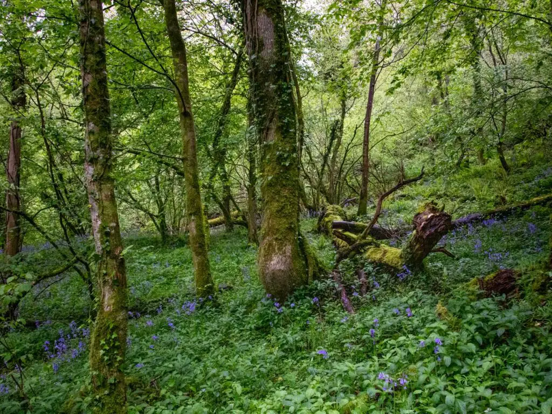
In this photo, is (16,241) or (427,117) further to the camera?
(427,117)

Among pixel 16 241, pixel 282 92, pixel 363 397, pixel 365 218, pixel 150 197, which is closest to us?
pixel 363 397

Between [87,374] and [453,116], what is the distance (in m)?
8.95

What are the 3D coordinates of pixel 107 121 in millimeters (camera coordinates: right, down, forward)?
(-1759, -892, 3230)

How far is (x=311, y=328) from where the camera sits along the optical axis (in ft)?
13.5

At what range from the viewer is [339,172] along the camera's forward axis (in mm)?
15188

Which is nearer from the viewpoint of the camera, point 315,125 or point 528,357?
point 528,357

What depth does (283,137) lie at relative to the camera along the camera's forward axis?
18.6ft

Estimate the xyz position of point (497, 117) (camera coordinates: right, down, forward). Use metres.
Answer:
(8.28, -3.34, 11.58)

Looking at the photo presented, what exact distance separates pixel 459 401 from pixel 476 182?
37.2ft

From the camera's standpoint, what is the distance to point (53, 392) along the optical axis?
3.50 m

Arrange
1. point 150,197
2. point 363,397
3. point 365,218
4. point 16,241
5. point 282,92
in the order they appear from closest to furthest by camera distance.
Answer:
point 363,397, point 282,92, point 16,241, point 365,218, point 150,197

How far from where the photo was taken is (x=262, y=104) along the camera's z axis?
230 inches

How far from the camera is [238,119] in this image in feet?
38.3

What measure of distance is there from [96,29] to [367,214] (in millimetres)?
11182

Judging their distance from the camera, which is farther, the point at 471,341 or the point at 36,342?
the point at 36,342

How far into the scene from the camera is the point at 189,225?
19.7 feet

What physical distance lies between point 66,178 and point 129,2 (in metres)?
6.03

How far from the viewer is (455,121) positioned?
6555 mm

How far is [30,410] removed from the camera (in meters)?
3.05

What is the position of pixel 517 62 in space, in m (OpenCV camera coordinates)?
(10.25, -6.13, 13.15)

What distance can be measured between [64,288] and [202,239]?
20.6 feet

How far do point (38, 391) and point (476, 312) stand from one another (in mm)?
5118
